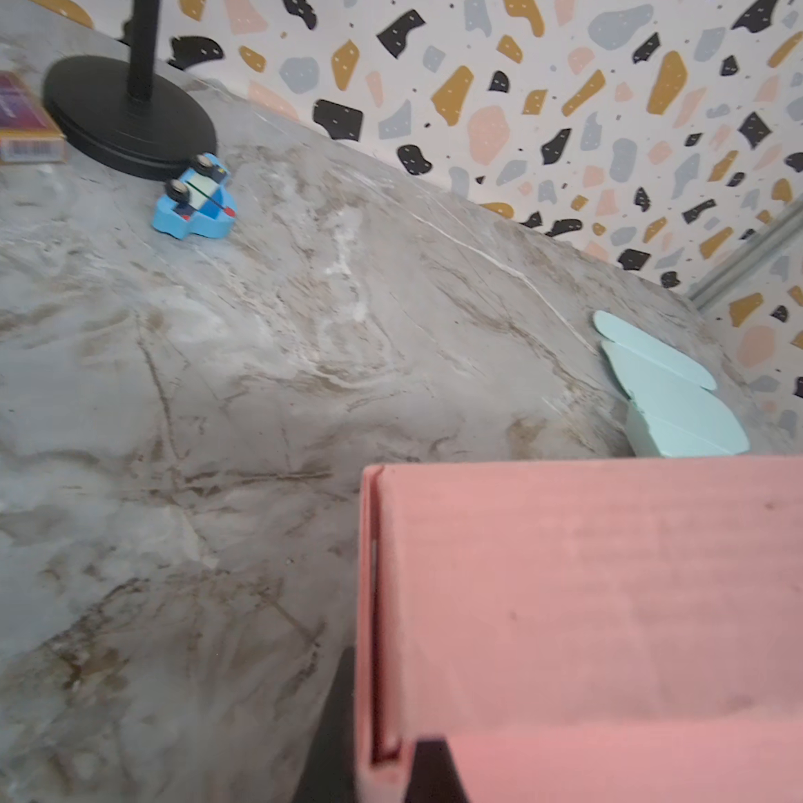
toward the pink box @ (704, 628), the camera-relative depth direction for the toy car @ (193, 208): closer
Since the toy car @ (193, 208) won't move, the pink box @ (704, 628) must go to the left in the image to meet it.
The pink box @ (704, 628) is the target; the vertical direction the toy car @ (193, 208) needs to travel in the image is down.
